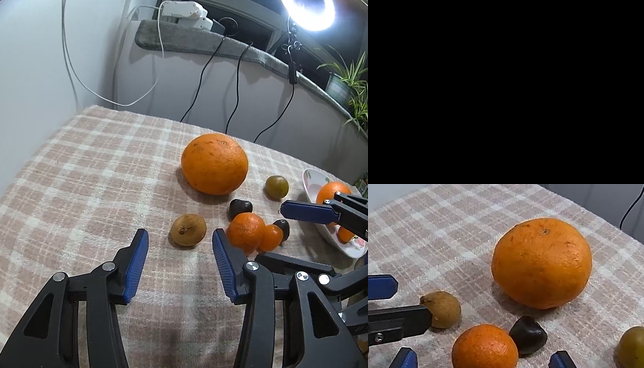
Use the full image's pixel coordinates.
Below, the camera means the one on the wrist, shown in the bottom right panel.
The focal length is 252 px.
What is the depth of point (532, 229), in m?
0.17
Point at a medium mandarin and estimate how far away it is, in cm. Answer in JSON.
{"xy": [484, 355], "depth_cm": 13.4}
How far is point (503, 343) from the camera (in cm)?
13.8
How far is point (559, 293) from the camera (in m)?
0.16
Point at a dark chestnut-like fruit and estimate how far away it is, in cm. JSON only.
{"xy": [529, 336], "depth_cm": 15.7}
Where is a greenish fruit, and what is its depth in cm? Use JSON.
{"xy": [637, 350], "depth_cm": 13.4}
